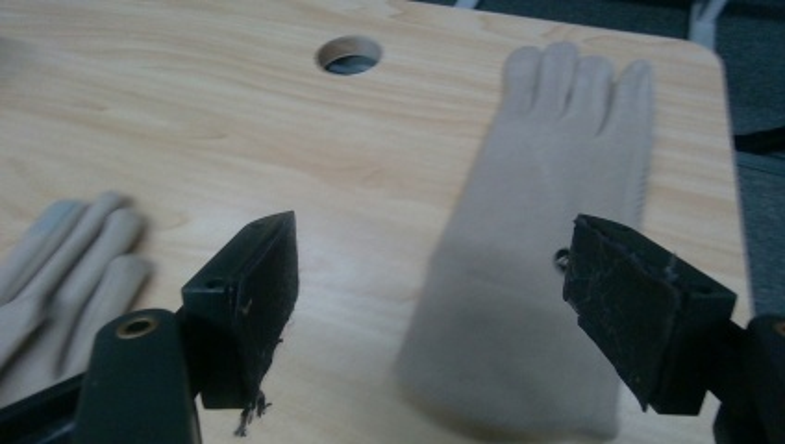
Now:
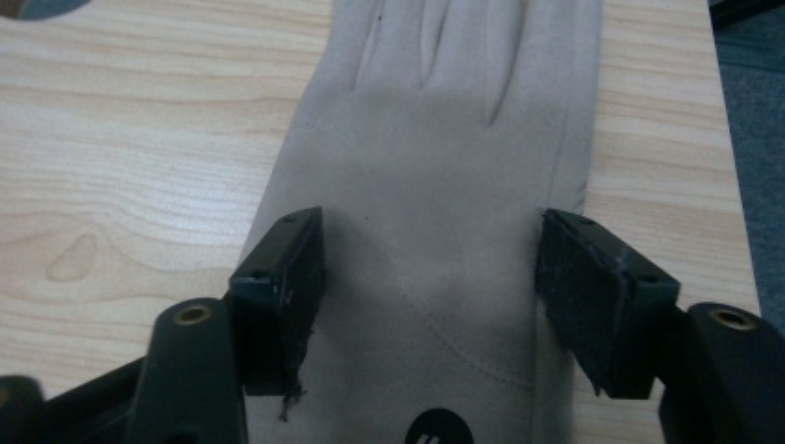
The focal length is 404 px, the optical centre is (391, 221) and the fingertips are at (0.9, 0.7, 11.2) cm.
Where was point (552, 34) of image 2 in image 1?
[627, 100]
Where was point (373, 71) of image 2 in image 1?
[534, 109]
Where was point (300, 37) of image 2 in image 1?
[484, 95]
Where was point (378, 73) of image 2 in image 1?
[537, 110]
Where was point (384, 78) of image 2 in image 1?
[540, 112]
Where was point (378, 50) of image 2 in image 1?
[538, 100]
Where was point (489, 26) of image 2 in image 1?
[594, 95]
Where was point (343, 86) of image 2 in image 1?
[517, 113]
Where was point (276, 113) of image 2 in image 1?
[474, 128]
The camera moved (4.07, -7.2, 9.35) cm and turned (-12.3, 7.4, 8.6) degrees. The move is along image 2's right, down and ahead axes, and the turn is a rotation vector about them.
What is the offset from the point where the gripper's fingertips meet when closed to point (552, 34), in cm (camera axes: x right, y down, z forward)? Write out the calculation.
Same point in image 1: (627, 100)
Lens distortion: small
With the camera's turn undone = (627, 100) rotated by (12.3, -7.4, -8.6) degrees = (554, -24)
Shift in y = -24 - 34 = -58 px
Pixels from centre = -24 - 221 = -245 px
Depth = (focal length * move down - pixels from centre * move ahead) / shift = (404 * (-7.2) - (-245) * 9.35) / (-58) = (-2908.8 - (-2290.75)) / (-58) = -618.05 / (-58) = 10.7 cm
Right of the camera = (x - centre x) * depth / focal length = (552 - 391) * 10.7 / 404 = 4.3 cm
Down from the camera = (y - centre y) * depth / focal length = (34 - 221) * 10.7 / 404 = -5.0 cm
Offset = (right, down, depth) - fingertips = (4.3, -5.0, 10.7) - (0.9, 0.7, 11.2) = (3.4, -5.7, -0.5) cm
Would the fingertips close on that exact spot? no
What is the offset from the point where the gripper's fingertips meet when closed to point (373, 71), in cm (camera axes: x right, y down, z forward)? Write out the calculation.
Same point in image 1: (534, 109)
Lens distortion: small
With the camera's turn undone = (534, 109) rotated by (12.3, -7.4, -8.6) degrees = (462, -4)
Shift in x = 462 - 373 = 89 px
Pixels from centre = 462 - 391 = 71 px
Depth = (focal length * move right - pixels from centre * move ahead) / shift = (404 * 4.07 - 71 * 9.35) / 89 = (1644.28 - 663.85) / 89 = 980.43 / 89 = 11.0 cm
Right of the camera = (x - centre x) * depth / focal length = (373 - 391) * 11.0 / 404 = -0.5 cm
Down from the camera = (y - centre y) * depth / focal length = (71 - 221) * 11.0 / 404 = -4.1 cm
Offset = (right, down, depth) - fingertips = (-0.5, -4.1, 11.0) - (0.9, 0.7, 11.2) = (-1.4, -4.8, -0.2) cm
Would the fingertips close on that exact spot? no
